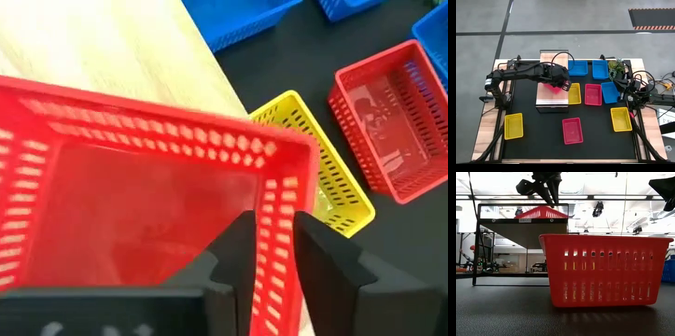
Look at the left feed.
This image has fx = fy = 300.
fingertip-to-red basket near (124, 205) lateral offset = 8cm to the left
the red basket near (124, 205) offset from the fingertips along pointing direction = 6cm
